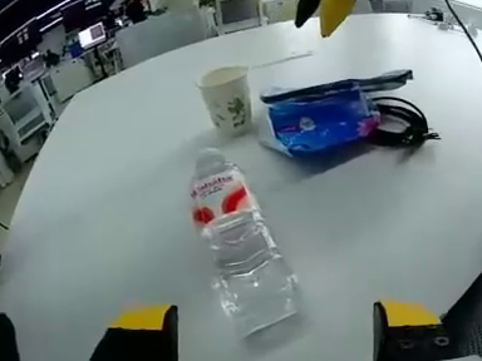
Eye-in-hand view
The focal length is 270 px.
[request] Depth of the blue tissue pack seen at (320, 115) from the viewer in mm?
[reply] 307 mm, roughly.
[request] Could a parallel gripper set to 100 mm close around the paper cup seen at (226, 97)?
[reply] yes
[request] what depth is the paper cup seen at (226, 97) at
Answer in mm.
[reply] The camera is 306 mm from the paper cup seen at (226, 97).
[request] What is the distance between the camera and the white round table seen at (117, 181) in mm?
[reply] Its depth is about 319 mm.
